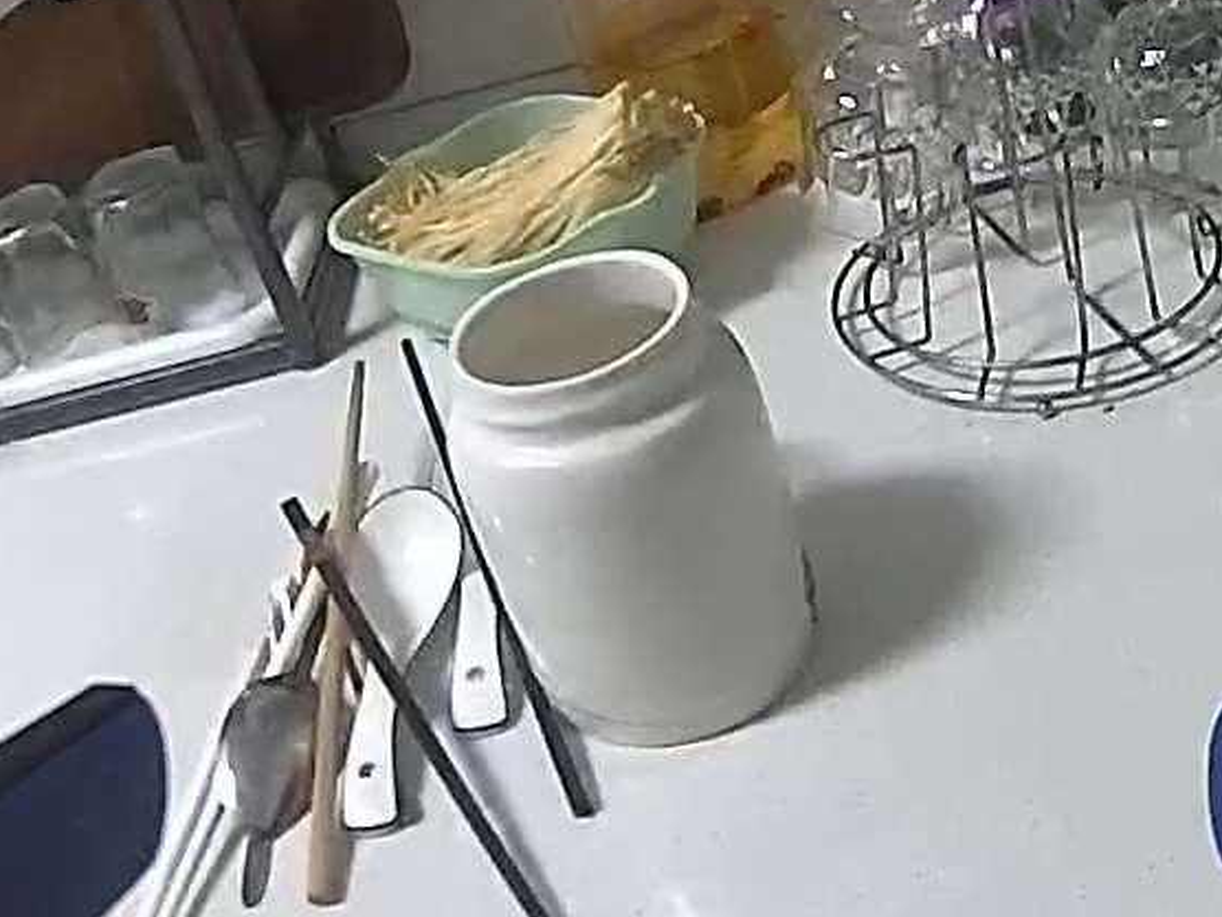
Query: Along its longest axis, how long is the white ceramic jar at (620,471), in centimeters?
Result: 14.2
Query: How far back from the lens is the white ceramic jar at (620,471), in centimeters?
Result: 41.7
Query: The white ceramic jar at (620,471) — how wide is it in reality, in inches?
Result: 3.3
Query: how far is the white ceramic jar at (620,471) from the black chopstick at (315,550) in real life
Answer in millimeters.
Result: 172
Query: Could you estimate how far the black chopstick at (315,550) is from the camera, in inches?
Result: 21.3
